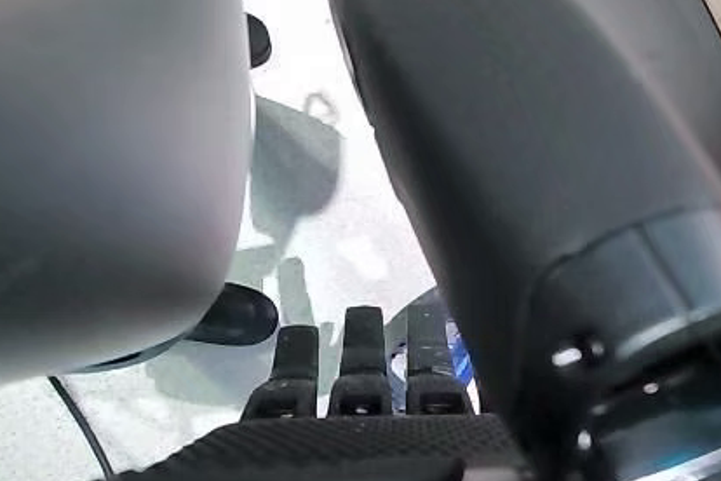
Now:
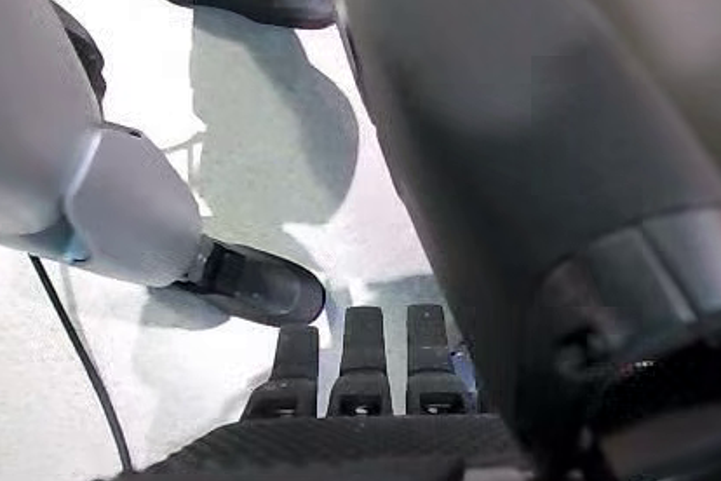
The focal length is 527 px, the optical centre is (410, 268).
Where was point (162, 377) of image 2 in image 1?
[137, 403]
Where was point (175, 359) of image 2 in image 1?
[146, 386]
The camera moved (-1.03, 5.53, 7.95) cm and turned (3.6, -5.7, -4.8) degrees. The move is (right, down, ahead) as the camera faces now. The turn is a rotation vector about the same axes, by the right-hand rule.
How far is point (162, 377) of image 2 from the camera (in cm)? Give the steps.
Match in image 1: (137, 403)
Lens distortion: small
Without the rotation = (137, 403) rotated by (-3.6, 5.7, 4.8) degrees = (185, 411)
Disparity in y = 411 − 377 = 34 px
Pixels from centre = 411 − 268 = 143 px
Depth = (focal length × move down − pixels from centre × move ahead) / disparity = (527 × 5.53 − 143 × 7.95) / 34 = (2914.31 − 1136.85) / 34 = 1777.46 / 34 = 52.3 cm
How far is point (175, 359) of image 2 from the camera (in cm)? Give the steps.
Match in image 1: (146, 386)
Lens distortion: small
Without the rotation = (146, 386) rotated by (-3.6, 5.7, 4.8) degrees = (196, 395)
Disparity in y = 395 − 359 = 36 px
Pixels from centre = 395 − 268 = 127 px
Depth = (focal length × move down − pixels from centre × move ahead) / disparity = (527 × 5.53 − 127 × 7.95) / 36 = (2914.31 − 1009.65) / 36 = 1904.66 / 36 = 52.9 cm
